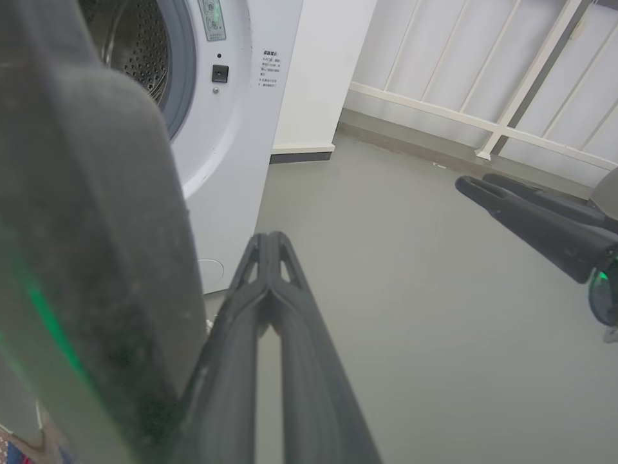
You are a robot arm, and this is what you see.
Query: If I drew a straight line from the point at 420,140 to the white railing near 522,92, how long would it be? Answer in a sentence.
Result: The point at 420,140 and the white railing near 522,92 are 0.52 metres apart.
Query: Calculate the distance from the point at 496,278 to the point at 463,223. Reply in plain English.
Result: Straight-line distance, the point at 496,278 to the point at 463,223: 0.29 metres.
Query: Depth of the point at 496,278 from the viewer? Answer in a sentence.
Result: The image puts the point at 496,278 at a depth of 1.06 metres.
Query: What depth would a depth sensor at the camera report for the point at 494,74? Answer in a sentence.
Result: The z-distance from the camera to the point at 494,74 is 1.67 metres.
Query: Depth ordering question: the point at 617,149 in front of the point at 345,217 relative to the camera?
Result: no
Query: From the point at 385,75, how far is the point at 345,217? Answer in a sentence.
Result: The direct distance between the point at 385,75 and the point at 345,217 works out to 1.13 metres.
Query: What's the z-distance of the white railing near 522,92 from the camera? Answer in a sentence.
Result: In camera coordinates, the white railing near 522,92 has a depth of 1.65 metres.
